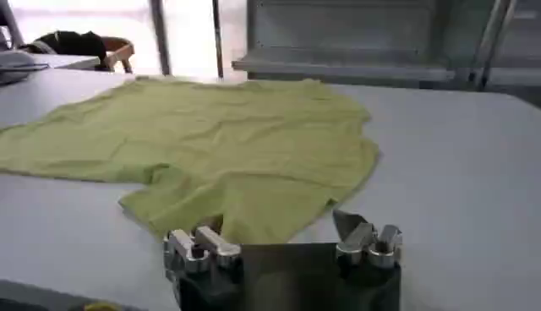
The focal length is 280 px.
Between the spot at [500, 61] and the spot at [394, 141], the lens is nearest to the spot at [394, 141].
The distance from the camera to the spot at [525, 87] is 1304 millimetres.
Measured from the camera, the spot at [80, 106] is 507 millimetres away.
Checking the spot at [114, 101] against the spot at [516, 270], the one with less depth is the spot at [516, 270].
